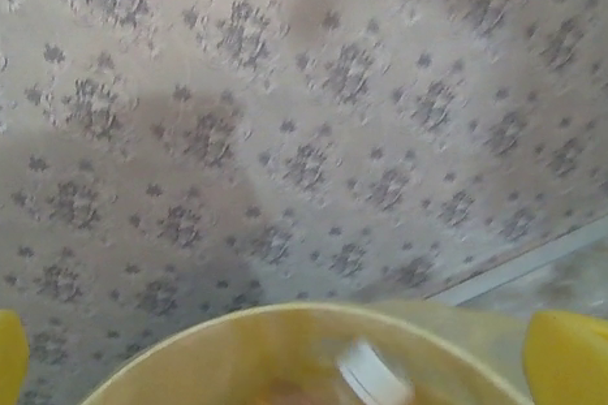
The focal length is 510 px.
**Question:** Exercise: find the lateral displacement from the fingertips to the white cap located at 370,382. (in millimetres) Roughly is fine. Reply in plain English.
**Answer:** Taken left-right from the claw, the white cap located at 370,382 is located 48 millimeters to the right.

**Question:** Compute the depth of the white cap located at 370,382 in camera coordinates. (in millimetres) Roughly is fine. Reply in plain English.
**Answer:** The range from the camera to the white cap located at 370,382 is 245 millimeters.

**Question:** In the gripper's frame, where vertically is the white cap located at 370,382 compared with the gripper's line of pointing? (in millimetres) Roughly is fine. Reply in plain English.
**Answer:** For the arm to point straight at the white cap located at 370,382, its up/down shift in the gripper's own frame is 136 millimeters down.

